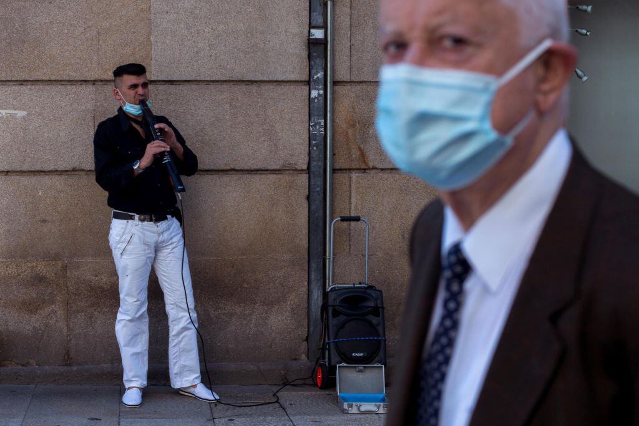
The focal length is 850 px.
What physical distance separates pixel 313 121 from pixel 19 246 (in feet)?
8.45

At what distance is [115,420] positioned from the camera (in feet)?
19.6

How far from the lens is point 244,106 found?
6940mm

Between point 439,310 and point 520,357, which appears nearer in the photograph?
point 520,357

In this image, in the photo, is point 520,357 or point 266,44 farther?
point 266,44

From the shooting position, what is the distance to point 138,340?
630 centimetres

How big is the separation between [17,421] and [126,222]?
1557mm

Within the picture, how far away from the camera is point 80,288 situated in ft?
22.5

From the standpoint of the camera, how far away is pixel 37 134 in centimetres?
681

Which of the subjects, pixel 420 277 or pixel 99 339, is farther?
pixel 99 339

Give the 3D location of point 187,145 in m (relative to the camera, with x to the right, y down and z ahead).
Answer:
(-1.07, -0.55, 6.89)

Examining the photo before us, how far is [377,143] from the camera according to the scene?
7.10m

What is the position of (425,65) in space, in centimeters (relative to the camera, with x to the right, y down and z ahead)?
(18, -25, 143)

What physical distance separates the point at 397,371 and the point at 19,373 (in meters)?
5.84

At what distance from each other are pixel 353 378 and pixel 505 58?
5222 mm

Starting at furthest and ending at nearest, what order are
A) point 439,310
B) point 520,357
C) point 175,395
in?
point 175,395 > point 439,310 > point 520,357

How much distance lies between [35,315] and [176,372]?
4.35ft

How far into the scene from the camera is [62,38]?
267 inches

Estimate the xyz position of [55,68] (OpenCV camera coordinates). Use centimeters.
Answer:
(-210, -115, 679)

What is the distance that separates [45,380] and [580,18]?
5.45 m

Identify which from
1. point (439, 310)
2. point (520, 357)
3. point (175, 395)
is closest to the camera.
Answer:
point (520, 357)

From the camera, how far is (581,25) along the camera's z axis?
743 cm

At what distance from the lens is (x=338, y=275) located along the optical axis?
7122 mm
